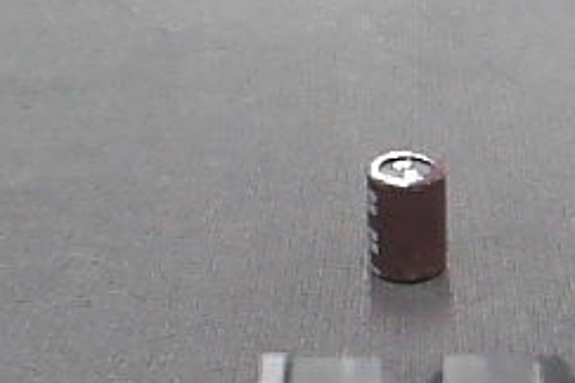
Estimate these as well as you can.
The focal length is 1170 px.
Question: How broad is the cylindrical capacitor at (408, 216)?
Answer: 29 millimeters.

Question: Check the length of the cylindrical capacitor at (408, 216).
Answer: 48 millimeters.

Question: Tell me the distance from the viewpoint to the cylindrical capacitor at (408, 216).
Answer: 419 millimeters.

